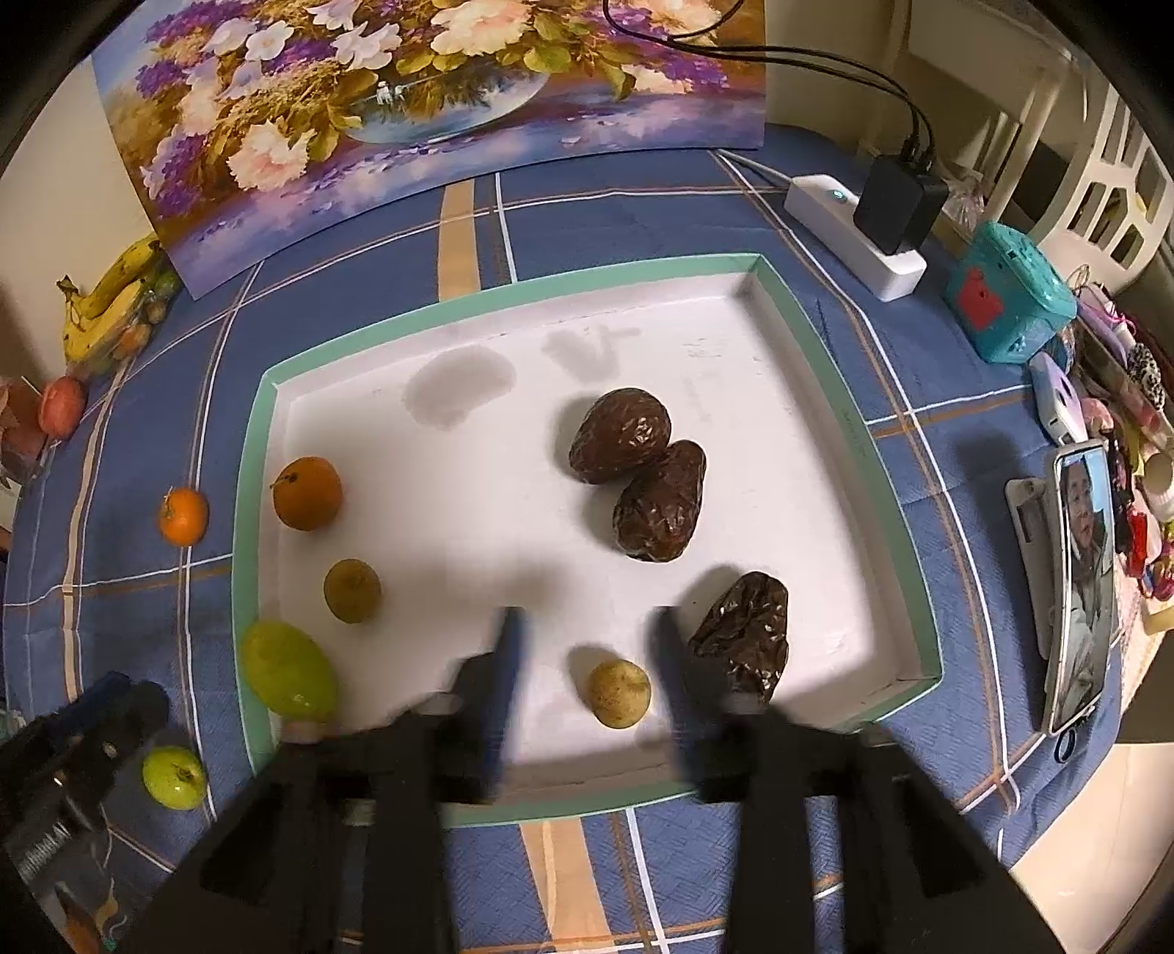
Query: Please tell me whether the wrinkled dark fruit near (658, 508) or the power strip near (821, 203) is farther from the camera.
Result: the power strip
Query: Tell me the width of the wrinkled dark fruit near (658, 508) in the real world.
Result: 2.9 cm
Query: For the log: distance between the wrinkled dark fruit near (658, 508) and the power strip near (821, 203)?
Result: 26.8 cm
